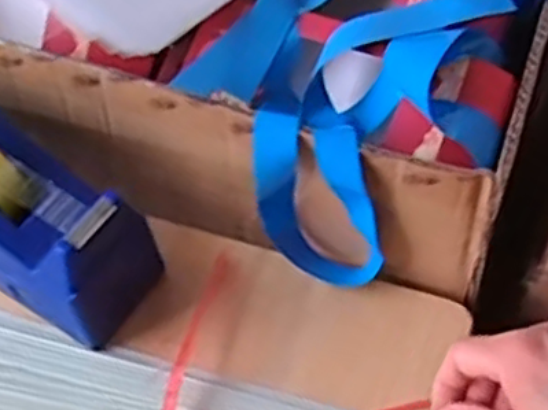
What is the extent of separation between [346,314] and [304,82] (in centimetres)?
15.2

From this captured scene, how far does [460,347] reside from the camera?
0.44 meters

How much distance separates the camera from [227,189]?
0.55 m

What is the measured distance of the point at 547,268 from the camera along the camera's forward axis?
526 millimetres

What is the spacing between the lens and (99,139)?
56.8 centimetres

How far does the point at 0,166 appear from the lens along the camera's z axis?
0.49 meters

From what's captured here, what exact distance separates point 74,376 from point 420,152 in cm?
24.5

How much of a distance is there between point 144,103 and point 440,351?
237 mm

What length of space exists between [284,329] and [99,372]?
0.370ft

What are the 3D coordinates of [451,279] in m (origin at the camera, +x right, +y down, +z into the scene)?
(0.113, 0.047, 0.534)

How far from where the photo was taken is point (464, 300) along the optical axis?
1.771 feet

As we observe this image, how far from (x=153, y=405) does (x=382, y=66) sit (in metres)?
0.25

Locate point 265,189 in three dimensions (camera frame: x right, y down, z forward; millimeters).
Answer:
(-5, -10, 508)

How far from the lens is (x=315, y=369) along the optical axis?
511 millimetres

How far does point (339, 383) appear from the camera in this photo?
0.51 m

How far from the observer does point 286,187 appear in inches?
19.78

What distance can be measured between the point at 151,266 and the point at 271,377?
0.10 metres

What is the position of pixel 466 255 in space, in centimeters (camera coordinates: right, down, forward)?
(11.9, 3.1, 51.4)
